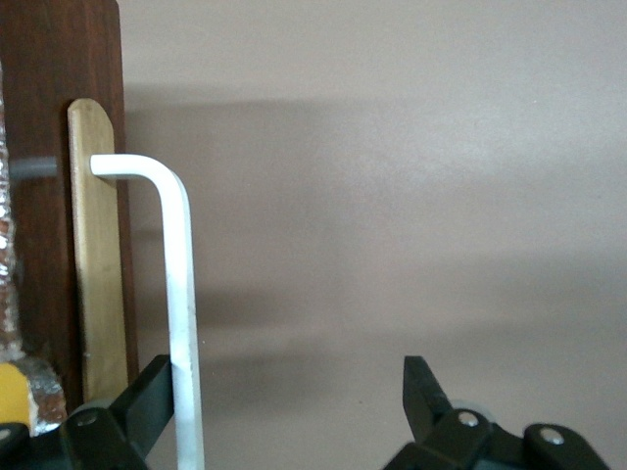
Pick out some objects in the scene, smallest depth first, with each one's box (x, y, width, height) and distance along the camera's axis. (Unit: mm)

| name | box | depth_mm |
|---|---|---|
| dark brown wooden board | [0, 0, 137, 411] | 128 |
| white metal handle | [90, 154, 115, 316] | 135 |
| light wooden strip | [68, 99, 59, 302] | 140 |

